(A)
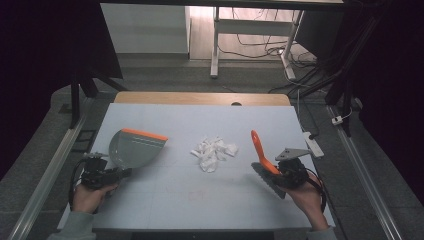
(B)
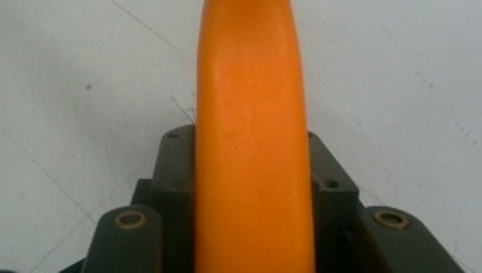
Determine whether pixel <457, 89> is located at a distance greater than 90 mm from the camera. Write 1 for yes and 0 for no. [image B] 1
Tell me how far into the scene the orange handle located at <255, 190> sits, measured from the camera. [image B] About 74 mm.
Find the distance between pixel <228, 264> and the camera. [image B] About 71 mm.
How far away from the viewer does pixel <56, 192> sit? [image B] About 174 mm.
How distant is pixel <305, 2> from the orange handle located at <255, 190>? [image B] About 181 mm.
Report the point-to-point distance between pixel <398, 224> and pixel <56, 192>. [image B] About 152 mm.
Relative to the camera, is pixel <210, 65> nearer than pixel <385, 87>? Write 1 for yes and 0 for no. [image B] 1
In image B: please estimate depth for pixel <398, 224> About 73 mm.
